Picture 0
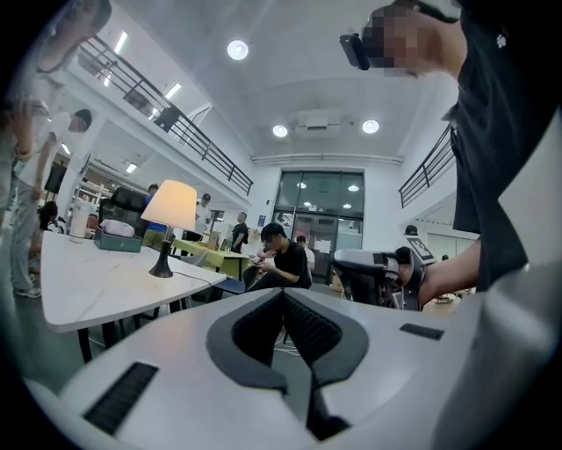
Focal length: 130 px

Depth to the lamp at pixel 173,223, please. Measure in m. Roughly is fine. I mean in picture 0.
0.4 m
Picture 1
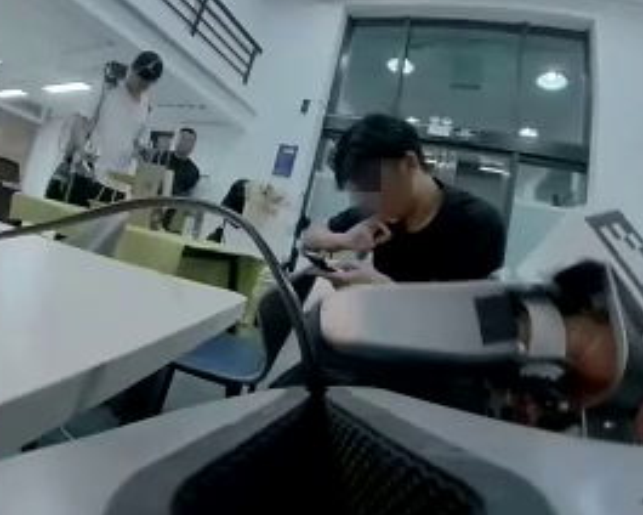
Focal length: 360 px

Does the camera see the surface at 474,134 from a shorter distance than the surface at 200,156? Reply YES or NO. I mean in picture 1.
YES
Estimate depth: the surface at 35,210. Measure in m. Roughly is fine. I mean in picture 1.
1.4 m
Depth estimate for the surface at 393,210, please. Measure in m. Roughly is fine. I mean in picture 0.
3.7 m
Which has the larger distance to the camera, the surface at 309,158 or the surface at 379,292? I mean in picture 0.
the surface at 309,158
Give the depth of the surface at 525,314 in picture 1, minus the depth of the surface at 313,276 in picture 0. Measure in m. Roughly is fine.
-4.2 m
